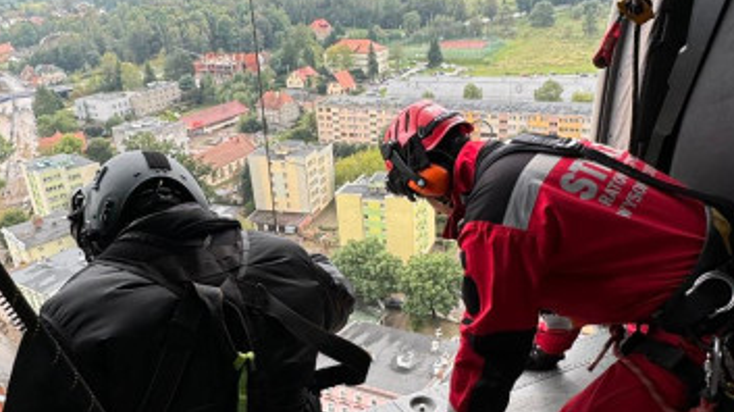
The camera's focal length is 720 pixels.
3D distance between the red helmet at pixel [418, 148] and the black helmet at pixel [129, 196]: 2.3 feet.
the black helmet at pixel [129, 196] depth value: 4.2 feet.
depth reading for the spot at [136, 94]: 5.5 feet.
